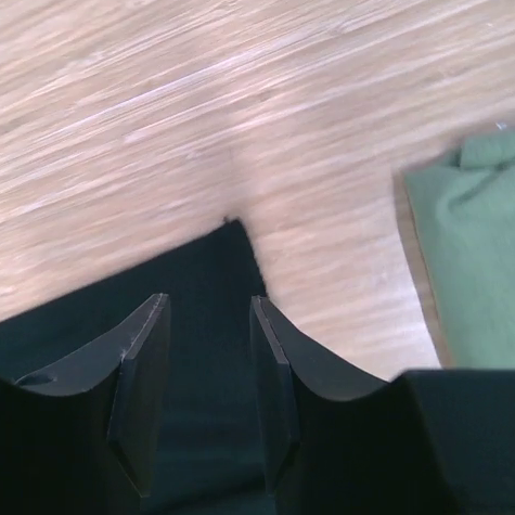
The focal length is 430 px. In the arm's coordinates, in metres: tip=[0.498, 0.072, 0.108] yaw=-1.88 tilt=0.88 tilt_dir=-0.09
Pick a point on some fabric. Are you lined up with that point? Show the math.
Fabric: pixel (209, 472)
Spot straight below the gripper: (248, 284)
Gap right in the picture ≈ -0.022 m
Gap up in the picture ≈ -0.108 m
Picture right, in the arm's axes = (cos(yaw), sin(yaw)) = (cos(-1.88), sin(-1.88)) = (-0.304, -0.953)
Picture up, in the arm's axes = (-sin(yaw), cos(yaw)) = (0.953, -0.304)
Move = gap right · picture right + gap up · picture up = -0.022 · (-0.304, -0.953) + (-0.108) · (0.953, -0.304) = (-0.096, 0.054) m
Goal = tip + move = (0.498, 0.072) + (-0.096, 0.054) = (0.402, 0.126) m
Length of the move = √((-0.096)² + 0.054²) = 0.110 m
Lined up (within 0.02 m)? 0.110 ≥ 0.02, so no
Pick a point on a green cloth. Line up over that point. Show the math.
Green cloth: pixel (487, 203)
Spot straight below the gripper: (248, 284)
Gap right in the picture ≈ 0.105 m
Gap up in the picture ≈ 0.040 m
Picture right, in the arm's axes = (cos(yaw), sin(yaw)) = (cos(-1.88), sin(-1.88)) = (-0.304, -0.953)
Picture up, in the arm's axes = (-sin(yaw), cos(yaw)) = (0.953, -0.304)
Move = gap right · picture right + gap up · picture up = 0.105 · (-0.304, -0.953) + 0.040 · (0.953, -0.304) = (0.006, -0.112) m
Goal = tip + move = (0.498, 0.072) + (0.006, -0.112) = (0.504, -0.040) m
Length of the move = √(0.006² + (-0.112)²) = 0.112 m
Lined up already (within 0.02 m)? 0.112 ≥ 0.02, so no
